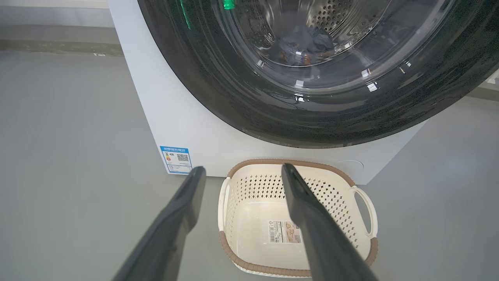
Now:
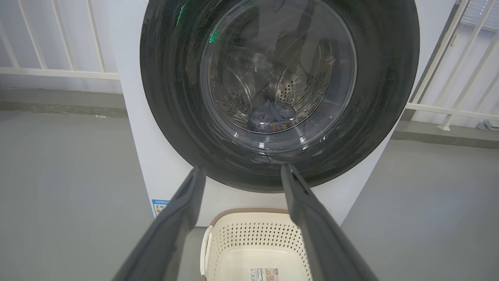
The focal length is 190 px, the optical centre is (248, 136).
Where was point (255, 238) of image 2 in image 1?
[275, 191]
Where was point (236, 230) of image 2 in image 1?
[254, 182]
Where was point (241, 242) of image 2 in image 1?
[260, 195]
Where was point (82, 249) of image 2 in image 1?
[89, 196]
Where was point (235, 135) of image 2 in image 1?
[262, 67]
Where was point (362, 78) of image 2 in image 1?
out of view
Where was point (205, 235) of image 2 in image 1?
[223, 187]
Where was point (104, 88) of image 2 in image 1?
[100, 20]
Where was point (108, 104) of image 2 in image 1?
[106, 40]
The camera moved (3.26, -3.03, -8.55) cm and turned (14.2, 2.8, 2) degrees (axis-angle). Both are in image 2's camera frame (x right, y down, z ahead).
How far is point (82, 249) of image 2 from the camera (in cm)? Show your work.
In image 1: (89, 196)
Lens distortion: too large to triangulate
Depth by eye ≈ 42.1 cm
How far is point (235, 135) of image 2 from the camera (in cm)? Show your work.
In image 1: (262, 67)
Lens distortion: small
With the camera's turn undone = (262, 67) rotated by (-14.2, -2.8, -2) degrees = (251, 117)
Disparity in y = 117 − 135 = -18 px
Pixels from centre = 117 − 136 = -19 px
Depth = (focal length × move down − pixels from centre × move ahead) ÷ disparity = (190 × (-3.03) − (-19) × (-8.55)) ÷ (-18) = (-575.7 − 162.45) ÷ (-18) = -738.15 ÷ (-18) = 41.0 cm
